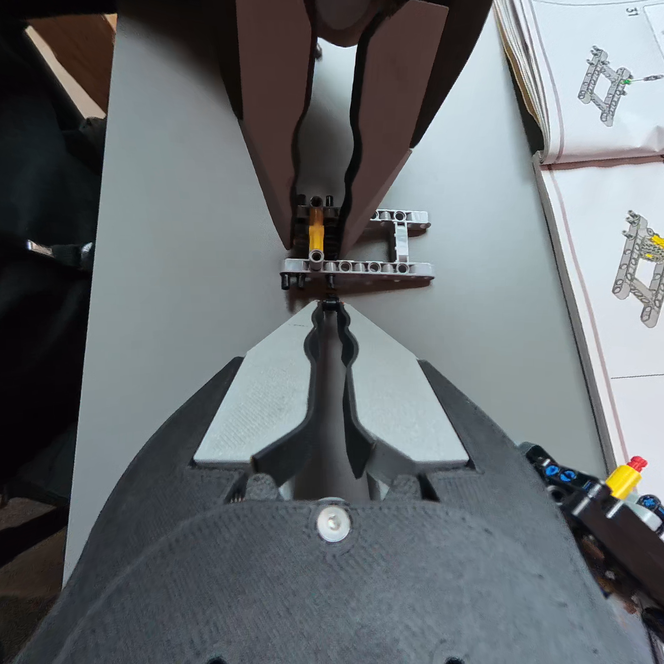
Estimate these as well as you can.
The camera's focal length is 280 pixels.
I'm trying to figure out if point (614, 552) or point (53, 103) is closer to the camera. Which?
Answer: point (614, 552)
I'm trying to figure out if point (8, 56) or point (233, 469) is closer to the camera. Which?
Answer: point (233, 469)
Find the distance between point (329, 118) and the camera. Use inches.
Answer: 7 in
